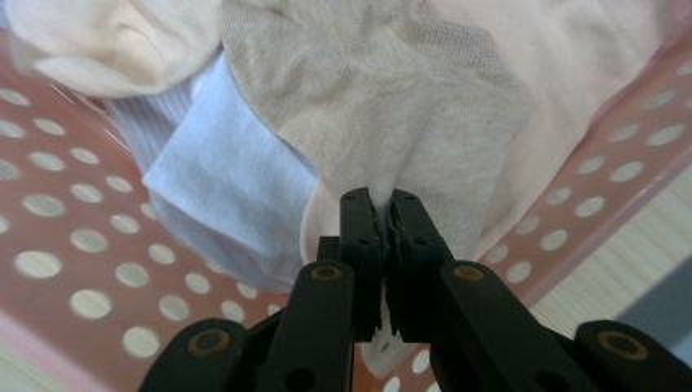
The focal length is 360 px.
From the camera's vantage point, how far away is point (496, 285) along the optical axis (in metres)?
0.068

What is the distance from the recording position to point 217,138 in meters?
0.115

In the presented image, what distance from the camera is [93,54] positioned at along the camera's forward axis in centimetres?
11.7

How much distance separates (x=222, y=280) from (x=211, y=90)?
6.6 cm

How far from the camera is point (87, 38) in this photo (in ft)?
0.383

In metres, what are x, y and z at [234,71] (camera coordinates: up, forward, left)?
(0.040, 0.113, 0.035)

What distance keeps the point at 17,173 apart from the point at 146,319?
5.6 centimetres

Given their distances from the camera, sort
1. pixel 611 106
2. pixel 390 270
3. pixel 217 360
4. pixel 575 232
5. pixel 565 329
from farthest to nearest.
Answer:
pixel 565 329, pixel 611 106, pixel 575 232, pixel 390 270, pixel 217 360

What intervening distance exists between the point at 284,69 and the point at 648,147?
0.117 metres

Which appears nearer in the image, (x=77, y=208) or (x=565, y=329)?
(x=77, y=208)

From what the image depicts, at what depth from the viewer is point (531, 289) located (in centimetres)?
10.8

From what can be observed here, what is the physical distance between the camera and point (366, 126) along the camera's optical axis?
114mm

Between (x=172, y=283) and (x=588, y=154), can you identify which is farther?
(x=588, y=154)

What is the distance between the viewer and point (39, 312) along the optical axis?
7.6 centimetres

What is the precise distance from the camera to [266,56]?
4.42 inches

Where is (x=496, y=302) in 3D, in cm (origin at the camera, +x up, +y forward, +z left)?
(-1.9, 6.2, -2.7)

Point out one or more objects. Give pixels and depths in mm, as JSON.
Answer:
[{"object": "basket", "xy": [74, 270], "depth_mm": 89}, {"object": "beige cloth", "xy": [392, 105], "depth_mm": 112}, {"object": "pale blue-white cloth", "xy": [221, 203], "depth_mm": 119}]

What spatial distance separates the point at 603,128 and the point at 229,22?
5.44 inches
